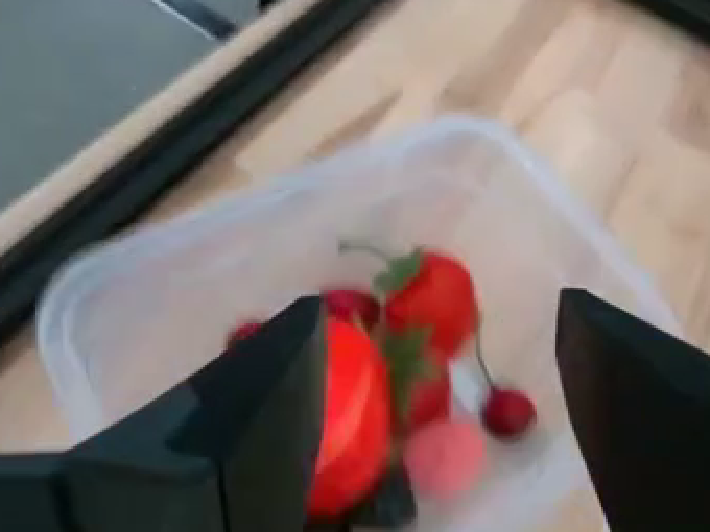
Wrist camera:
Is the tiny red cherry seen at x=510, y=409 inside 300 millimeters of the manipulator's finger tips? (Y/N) Y
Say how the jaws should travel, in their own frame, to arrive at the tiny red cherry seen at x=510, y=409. right 42 millimeters; down 112 millimeters; forward 127 millimeters
